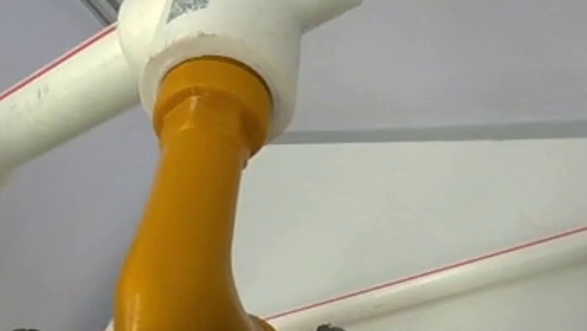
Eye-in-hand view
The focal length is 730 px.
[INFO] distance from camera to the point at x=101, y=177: 86 centimetres
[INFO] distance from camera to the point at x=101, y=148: 86 centimetres
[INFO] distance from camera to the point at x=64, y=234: 82 centimetres
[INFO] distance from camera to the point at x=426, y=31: 68 centimetres
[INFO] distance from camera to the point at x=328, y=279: 68 centimetres
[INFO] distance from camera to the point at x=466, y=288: 58 centimetres
